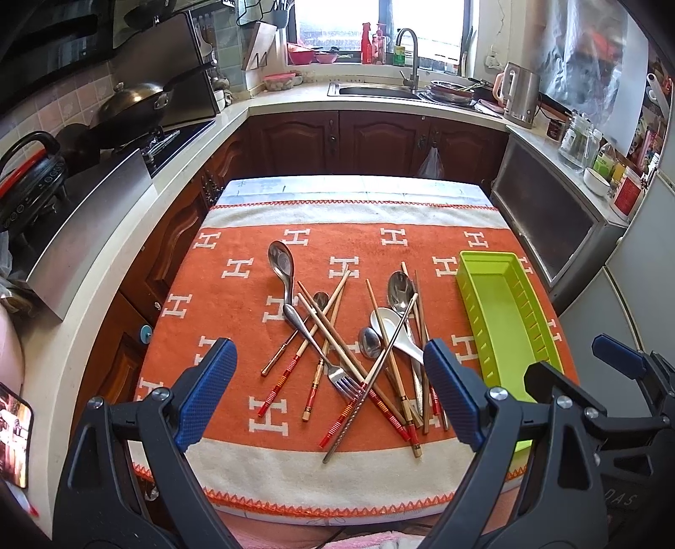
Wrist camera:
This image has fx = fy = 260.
Q1. distance camera point 293,444
Report lengths in cm.
A1. 23.7 centimetres

Q2. distance camera point 355,385
Report lengths in cm.
A2. 27.8 centimetres

Q3. distance camera point 546,216
Report lengths in cm.
A3. 66.9 centimetres

